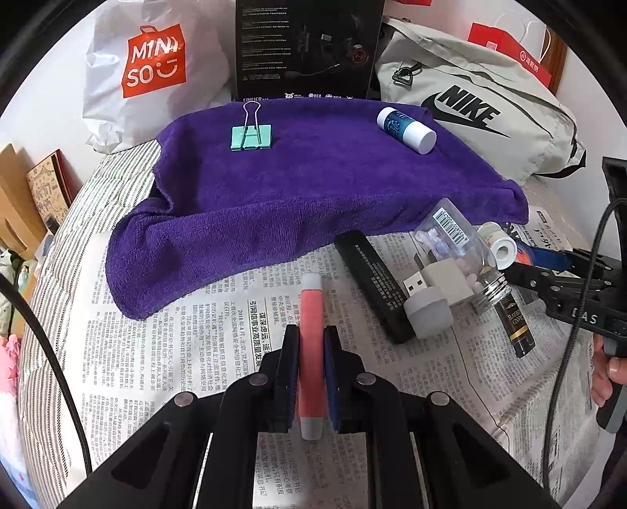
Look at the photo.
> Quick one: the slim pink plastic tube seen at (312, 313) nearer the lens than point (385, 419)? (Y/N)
N
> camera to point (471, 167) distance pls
21.9 centimetres
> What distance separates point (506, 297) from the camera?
14.0 centimetres
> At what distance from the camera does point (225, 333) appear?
12.5 centimetres
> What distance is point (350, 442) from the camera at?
9.4 centimetres
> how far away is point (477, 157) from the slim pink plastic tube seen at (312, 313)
26.9 centimetres
